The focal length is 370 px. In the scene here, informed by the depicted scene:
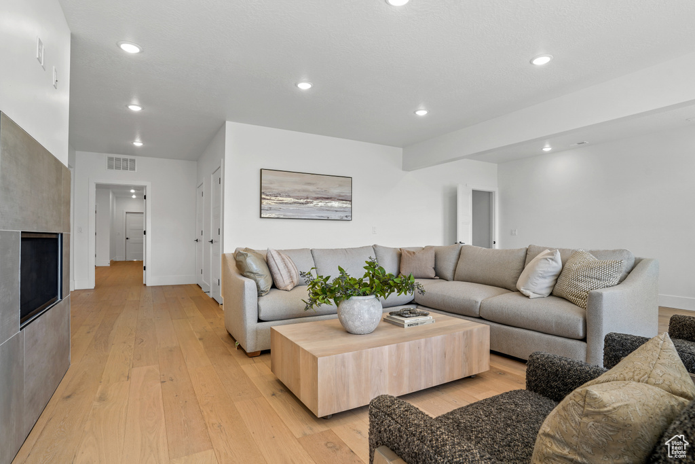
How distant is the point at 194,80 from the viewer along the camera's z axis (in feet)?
11.1

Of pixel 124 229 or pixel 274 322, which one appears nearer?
pixel 274 322

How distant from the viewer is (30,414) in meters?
1.80

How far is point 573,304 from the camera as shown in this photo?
2.79 meters

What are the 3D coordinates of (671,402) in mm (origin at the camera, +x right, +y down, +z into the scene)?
(577, 303, 659)

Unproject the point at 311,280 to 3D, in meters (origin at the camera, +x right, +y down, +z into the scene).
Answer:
(-0.25, 0.34, 2.55)

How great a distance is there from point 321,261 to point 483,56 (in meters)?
2.44

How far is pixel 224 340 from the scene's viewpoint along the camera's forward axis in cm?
344

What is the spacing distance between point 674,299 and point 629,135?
237 cm

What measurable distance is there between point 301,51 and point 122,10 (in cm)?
119

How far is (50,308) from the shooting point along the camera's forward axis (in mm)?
2172

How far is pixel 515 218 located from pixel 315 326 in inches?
230

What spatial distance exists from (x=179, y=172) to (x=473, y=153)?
530cm

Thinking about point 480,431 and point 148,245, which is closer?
point 480,431

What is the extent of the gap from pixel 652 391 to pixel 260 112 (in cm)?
429

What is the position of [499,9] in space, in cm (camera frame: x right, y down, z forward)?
(97, -142, 236)

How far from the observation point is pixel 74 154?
6113 mm

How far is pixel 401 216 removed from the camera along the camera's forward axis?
6094mm

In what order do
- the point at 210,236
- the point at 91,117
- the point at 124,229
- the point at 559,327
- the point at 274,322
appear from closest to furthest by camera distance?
the point at 559,327 → the point at 274,322 → the point at 91,117 → the point at 210,236 → the point at 124,229

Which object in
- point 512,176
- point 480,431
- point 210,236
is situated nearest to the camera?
point 480,431

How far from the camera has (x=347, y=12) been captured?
7.83ft

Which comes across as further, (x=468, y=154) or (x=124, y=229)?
(x=124, y=229)

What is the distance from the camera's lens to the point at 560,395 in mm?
1269
